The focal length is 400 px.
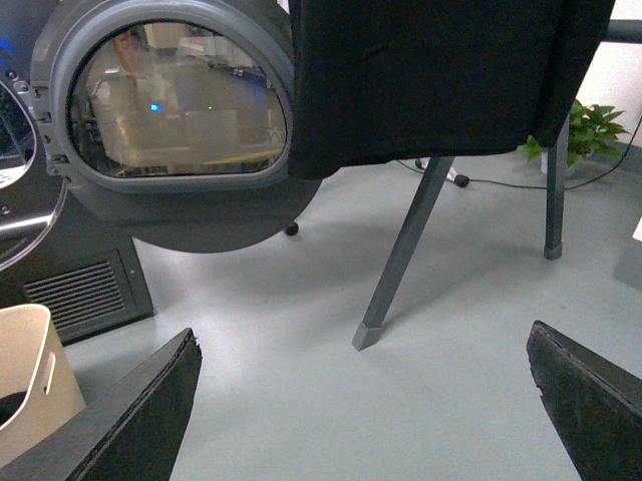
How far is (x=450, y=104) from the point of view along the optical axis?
1.851 ft

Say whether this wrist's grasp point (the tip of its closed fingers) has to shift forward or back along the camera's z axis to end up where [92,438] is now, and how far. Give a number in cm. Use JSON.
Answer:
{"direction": "back", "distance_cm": 3.6}

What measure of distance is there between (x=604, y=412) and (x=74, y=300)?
94.4cm

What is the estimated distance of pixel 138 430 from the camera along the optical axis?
7.2 cm

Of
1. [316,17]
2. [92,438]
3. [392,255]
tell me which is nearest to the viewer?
[92,438]

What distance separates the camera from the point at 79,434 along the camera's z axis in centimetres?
6.5

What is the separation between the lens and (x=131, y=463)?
0.071 m

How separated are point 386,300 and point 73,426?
0.759 m

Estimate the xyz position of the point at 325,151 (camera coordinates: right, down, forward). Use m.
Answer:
(0.005, -0.124, 0.530)

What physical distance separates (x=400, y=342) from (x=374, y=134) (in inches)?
19.85

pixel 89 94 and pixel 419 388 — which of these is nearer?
pixel 89 94

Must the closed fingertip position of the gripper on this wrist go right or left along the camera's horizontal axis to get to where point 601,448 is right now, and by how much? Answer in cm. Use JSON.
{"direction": "right", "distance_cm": 4.6}

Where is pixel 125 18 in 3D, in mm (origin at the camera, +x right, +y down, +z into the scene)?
(-248, -289, 502)

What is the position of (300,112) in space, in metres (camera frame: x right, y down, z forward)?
(-0.027, -0.168, 0.506)

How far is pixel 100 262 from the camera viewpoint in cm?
81.9

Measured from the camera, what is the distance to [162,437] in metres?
0.081

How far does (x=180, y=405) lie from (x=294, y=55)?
49.7 centimetres

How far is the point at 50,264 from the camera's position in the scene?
30.67 inches

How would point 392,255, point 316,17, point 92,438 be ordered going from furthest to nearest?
point 392,255, point 316,17, point 92,438

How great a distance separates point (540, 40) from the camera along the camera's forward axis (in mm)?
543

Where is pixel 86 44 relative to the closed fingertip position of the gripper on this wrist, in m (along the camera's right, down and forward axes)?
(-0.314, -0.285, 0.416)

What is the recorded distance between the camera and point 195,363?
0.097 metres

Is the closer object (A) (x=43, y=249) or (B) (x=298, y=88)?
(B) (x=298, y=88)

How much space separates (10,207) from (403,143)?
71.6 cm

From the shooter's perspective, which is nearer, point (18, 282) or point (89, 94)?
point (89, 94)

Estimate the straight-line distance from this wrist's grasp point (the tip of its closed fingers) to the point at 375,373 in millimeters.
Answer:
753
